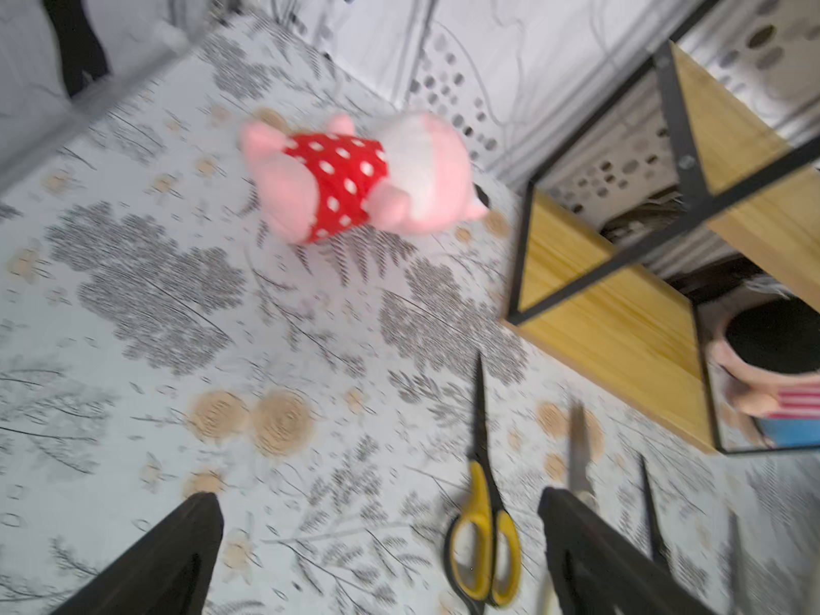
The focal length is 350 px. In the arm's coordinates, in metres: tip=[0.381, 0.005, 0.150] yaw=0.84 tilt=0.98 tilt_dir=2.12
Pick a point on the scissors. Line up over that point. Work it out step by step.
Scissors: pixel (482, 588)
Where the gripper would land: (282, 496)
Error right in the picture ≈ 0.129 m
Error up in the picture ≈ -0.050 m
Picture right, in the arm's axes = (cos(yaw), sin(yaw)) = (cos(0.84), sin(0.84)) = (0.667, 0.745)
Picture up, in the arm's axes = (-sin(yaw), cos(yaw)) = (-0.745, 0.667)
Move = error right × picture right + error up × picture up = 0.129 × (0.667, 0.745) + (-0.050) × (-0.745, 0.667) = (0.123, 0.063) m
New position = tip + move = (0.381, 0.005) + (0.123, 0.063) = (0.504, 0.068) m
Distance to move = √(0.123² + 0.063²) = 0.138 m
Lined up before moving (within 0.02 m)? 0.138 ≥ 0.02, so no
